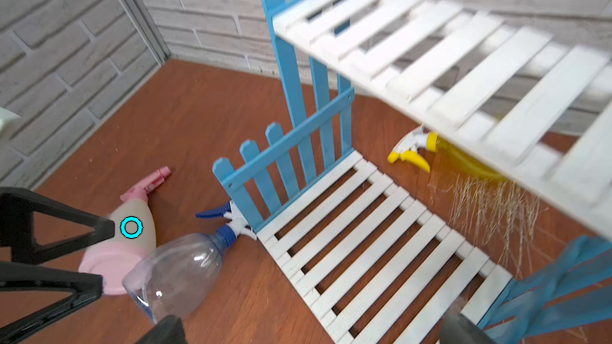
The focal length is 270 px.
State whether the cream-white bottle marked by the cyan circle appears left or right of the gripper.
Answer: Left.
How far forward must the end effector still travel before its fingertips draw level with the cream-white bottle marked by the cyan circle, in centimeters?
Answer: Approximately 27.5 cm.
